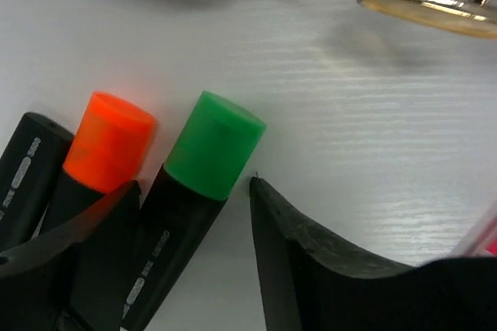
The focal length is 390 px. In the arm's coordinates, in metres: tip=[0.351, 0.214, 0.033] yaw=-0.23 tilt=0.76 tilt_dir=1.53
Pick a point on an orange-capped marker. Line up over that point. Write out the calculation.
Orange-capped marker: pixel (113, 137)
Spot straight below the gripper: (194, 190)
Error right in the picture ≈ -0.028 m
Error up in the picture ≈ 0.021 m
Picture right, in the arm's axes = (cos(yaw), sin(yaw)) = (cos(-0.23), sin(-0.23)) = (0.974, -0.228)
Picture up, in the arm's axes = (-sin(yaw), cos(yaw)) = (0.228, 0.974)
Move = error right × picture right + error up × picture up = -0.028 × (0.974, -0.228) + 0.021 × (0.228, 0.974) = (-0.022, 0.027) m
Target = tip + move = (0.351, 0.214) + (-0.022, 0.027) = (0.329, 0.241) m
Distance to move = √((-0.022)² + 0.027²) = 0.035 m
Lined up before moving (within 0.02 m)? 0.035 ≥ 0.02, so no
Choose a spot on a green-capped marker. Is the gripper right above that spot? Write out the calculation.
Green-capped marker: pixel (220, 135)
Spot straight below the gripper: (194, 190)
Error right in the picture ≈ 0.012 m
Error up in the picture ≈ 0.023 m
Picture right, in the arm's axes = (cos(yaw), sin(yaw)) = (cos(-0.23), sin(-0.23)) = (0.974, -0.228)
Picture up, in the arm's axes = (-sin(yaw), cos(yaw)) = (0.228, 0.974)
Move = error right × picture right + error up × picture up = 0.012 × (0.974, -0.228) + 0.023 × (0.228, 0.974) = (0.017, 0.020) m
Target = tip + move = (0.351, 0.214) + (0.017, 0.020) = (0.368, 0.234) m
Distance to move = √(0.017² + 0.020²) = 0.026 m
Lined up (within 0.02 m)? 0.026 ≥ 0.02, so no
